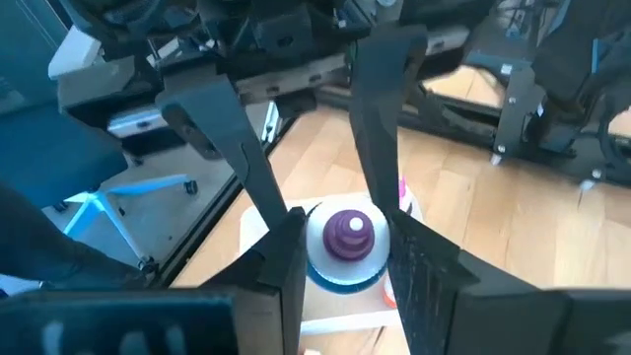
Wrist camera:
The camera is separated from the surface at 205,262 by 15.2 inches.
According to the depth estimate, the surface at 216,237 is 16.1 inches from the camera.
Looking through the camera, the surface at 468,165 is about 17.4 inches away.
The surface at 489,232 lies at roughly 14.9 inches from the camera.
